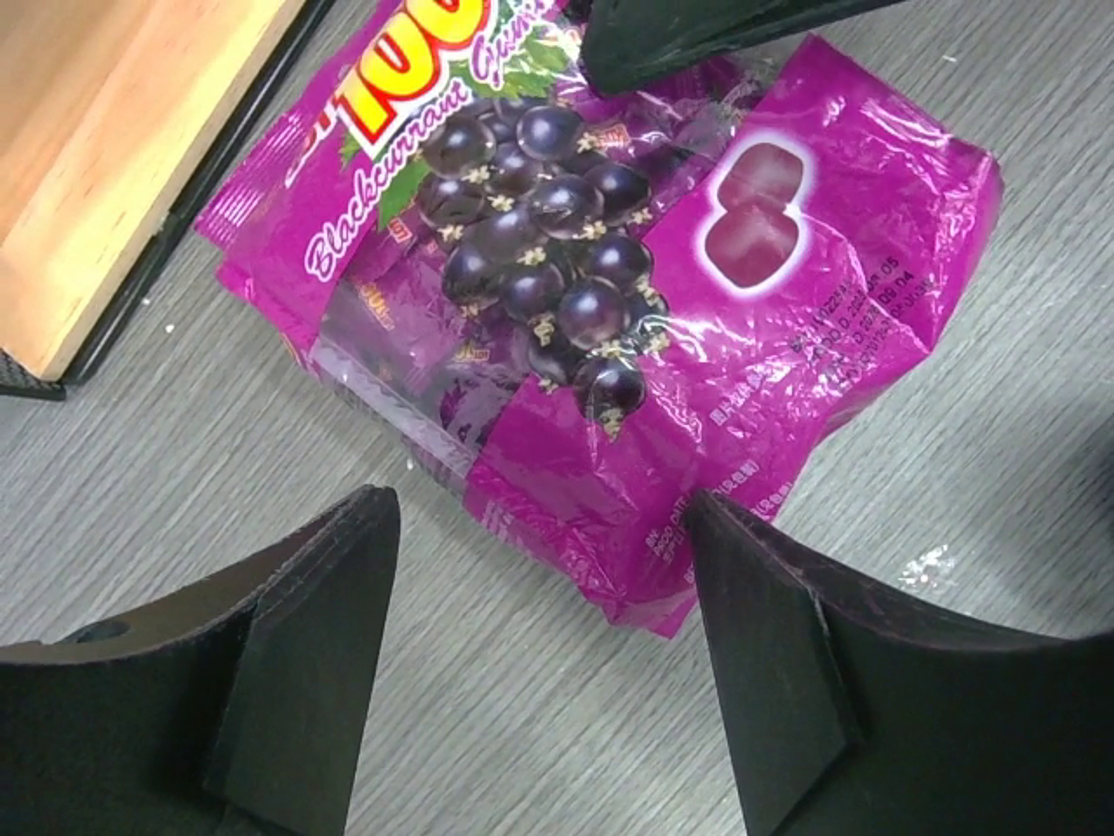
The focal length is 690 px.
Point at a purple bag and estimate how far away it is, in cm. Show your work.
Position in the image: (617, 305)
Edge pixels: (413, 450), (756, 63)
Apparent size = √((756 − 413)² + (450 − 63)²) = 517 px
Actual size ≈ 11.7 cm
Depth = focal length × actual size ÷ apparent size = 690 × 11.7 ÷ 517 = 15.6 cm
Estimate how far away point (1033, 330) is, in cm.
19.1
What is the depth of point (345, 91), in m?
0.161
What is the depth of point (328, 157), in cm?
15.9
